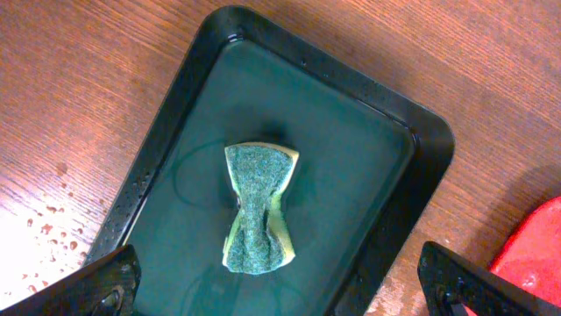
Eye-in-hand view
The depth of pixel (306, 239) is 9.2 inches.
A string stretched from pixel (156, 44) to pixel (306, 239) would measure 7.7 inches.
When pixel (114, 218) and pixel (543, 155) are compared by distance to the camera, the closer is pixel (114, 218).
The z-distance from the camera to pixel (156, 44) is 8.7 inches.
The camera is separated from pixel (195, 61) by 7.6 inches.
The estimated distance from pixel (22, 266) to pixel (344, 233) is 10.4 inches.
